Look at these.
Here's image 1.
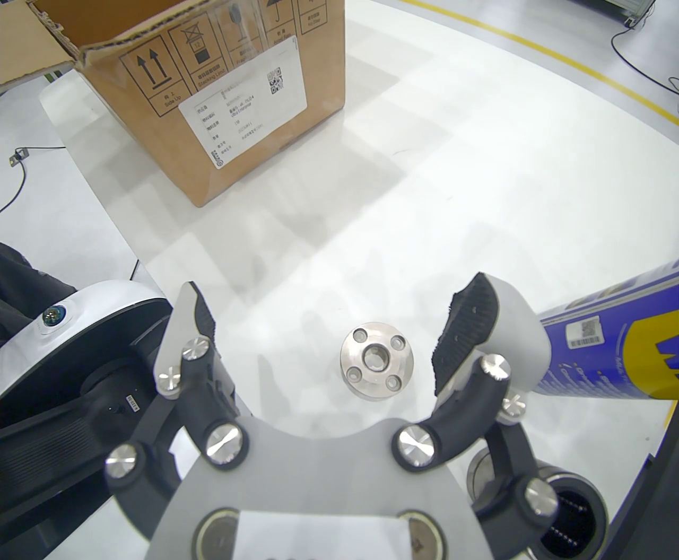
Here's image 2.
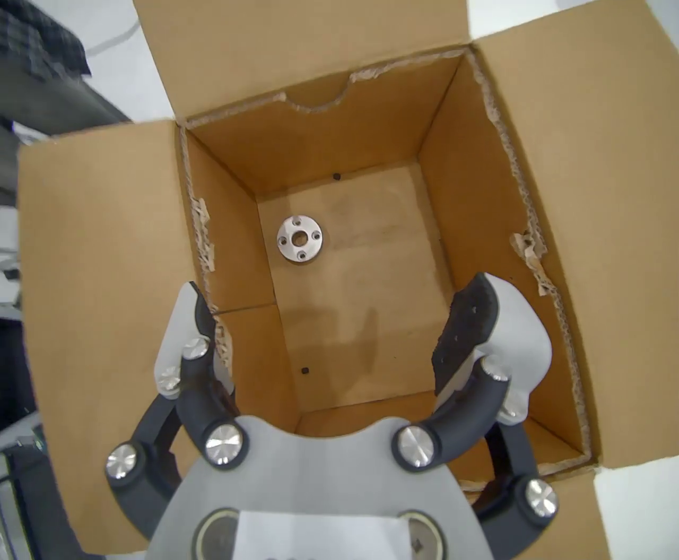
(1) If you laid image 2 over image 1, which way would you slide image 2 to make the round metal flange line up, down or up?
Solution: Down
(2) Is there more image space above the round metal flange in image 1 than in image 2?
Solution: Yes
